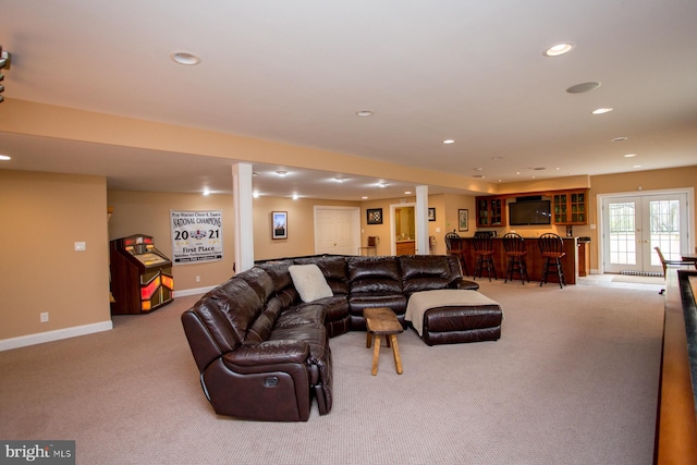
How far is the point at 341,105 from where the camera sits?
3123 mm

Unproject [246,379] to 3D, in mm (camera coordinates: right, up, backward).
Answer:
(-704, -1016, -2387)

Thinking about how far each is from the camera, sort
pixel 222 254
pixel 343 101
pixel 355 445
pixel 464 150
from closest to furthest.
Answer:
pixel 355 445, pixel 343 101, pixel 464 150, pixel 222 254

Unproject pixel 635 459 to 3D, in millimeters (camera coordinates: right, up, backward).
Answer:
(1652, -1304, -1988)

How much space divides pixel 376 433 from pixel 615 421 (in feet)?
5.38

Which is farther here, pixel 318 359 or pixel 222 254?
pixel 222 254

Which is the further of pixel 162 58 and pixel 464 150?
pixel 464 150

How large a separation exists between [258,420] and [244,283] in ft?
3.97

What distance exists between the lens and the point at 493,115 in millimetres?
3541

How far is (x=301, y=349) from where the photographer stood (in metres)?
2.43

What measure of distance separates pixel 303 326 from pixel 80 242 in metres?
3.75

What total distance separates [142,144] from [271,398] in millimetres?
2674

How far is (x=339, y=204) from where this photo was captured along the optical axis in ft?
35.5

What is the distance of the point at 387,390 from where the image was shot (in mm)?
2885

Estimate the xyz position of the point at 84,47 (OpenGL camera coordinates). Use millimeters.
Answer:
(-1571, 1102, -2055)

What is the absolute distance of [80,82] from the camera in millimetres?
2514

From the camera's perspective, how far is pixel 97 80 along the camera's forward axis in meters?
2.49

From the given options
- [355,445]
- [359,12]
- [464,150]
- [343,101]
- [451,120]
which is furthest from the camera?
[464,150]

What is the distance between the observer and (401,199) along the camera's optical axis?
34.5 ft

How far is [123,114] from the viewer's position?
3209 mm

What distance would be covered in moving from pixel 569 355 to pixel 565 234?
6.65 m

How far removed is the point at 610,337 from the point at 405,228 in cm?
861
